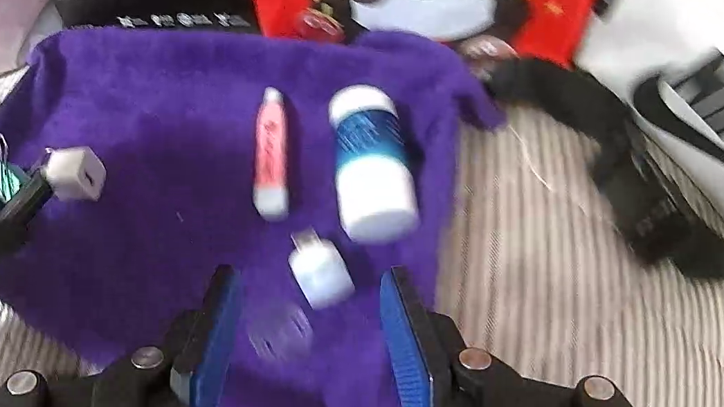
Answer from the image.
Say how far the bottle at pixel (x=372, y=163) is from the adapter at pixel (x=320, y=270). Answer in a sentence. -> Measured point to point, the bottle at pixel (x=372, y=163) and the adapter at pixel (x=320, y=270) are 5.5 centimetres apart.
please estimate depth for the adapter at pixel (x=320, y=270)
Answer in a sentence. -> From the lens, the adapter at pixel (x=320, y=270) is about 18.5 centimetres away.
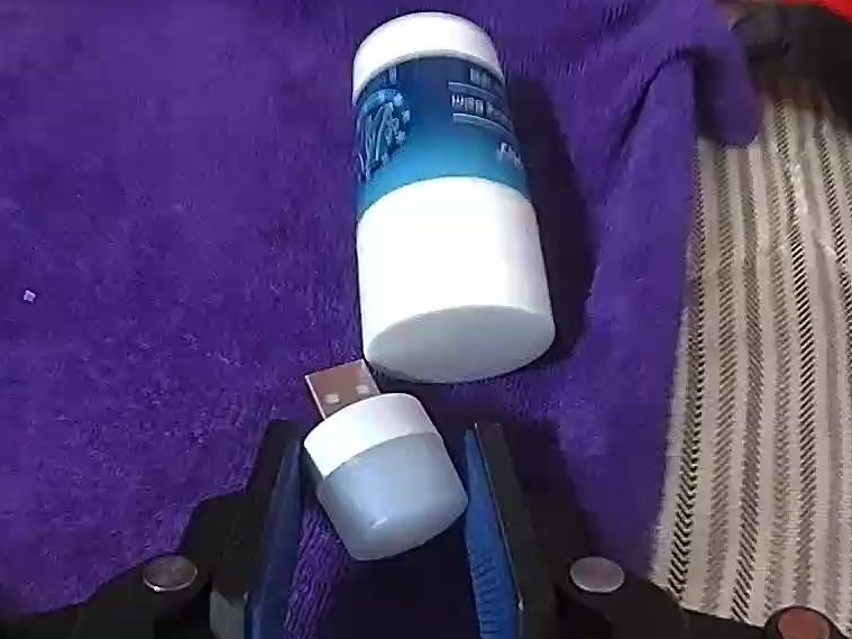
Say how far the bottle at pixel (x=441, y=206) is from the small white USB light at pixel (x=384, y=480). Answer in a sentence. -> Measured point to point, the bottle at pixel (x=441, y=206) and the small white USB light at pixel (x=384, y=480) are 4.8 centimetres apart.
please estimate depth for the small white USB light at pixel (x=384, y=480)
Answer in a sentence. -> From the lens, the small white USB light at pixel (x=384, y=480) is about 10.3 centimetres away.
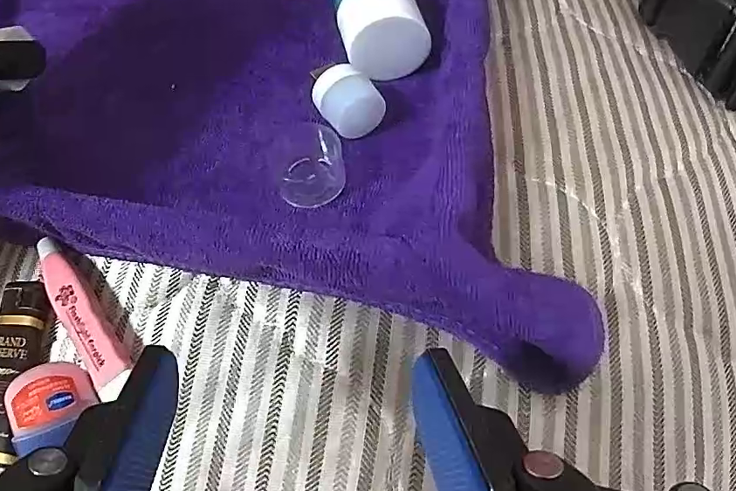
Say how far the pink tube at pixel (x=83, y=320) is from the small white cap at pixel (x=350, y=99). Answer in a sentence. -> Measured point to point, the pink tube at pixel (x=83, y=320) and the small white cap at pixel (x=350, y=99) are 12.9 centimetres apart.
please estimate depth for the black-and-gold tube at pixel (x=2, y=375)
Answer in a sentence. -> From the lens, the black-and-gold tube at pixel (x=2, y=375) is about 17.9 centimetres away.
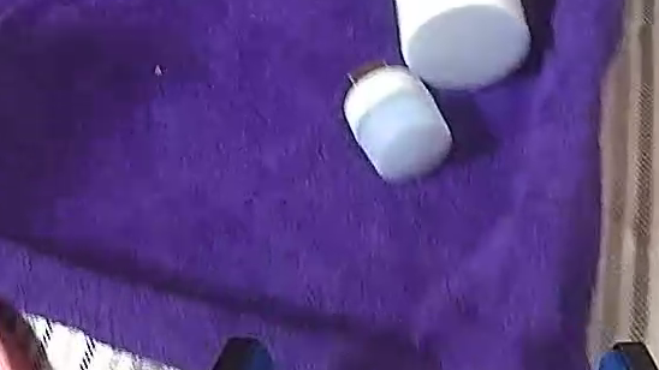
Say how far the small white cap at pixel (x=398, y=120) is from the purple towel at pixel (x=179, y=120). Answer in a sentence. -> Measured point to point, the small white cap at pixel (x=398, y=120) and the purple towel at pixel (x=179, y=120) are 7.7 centimetres apart.
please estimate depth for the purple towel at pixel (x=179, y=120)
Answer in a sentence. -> From the lens, the purple towel at pixel (x=179, y=120) is about 22.2 centimetres away.
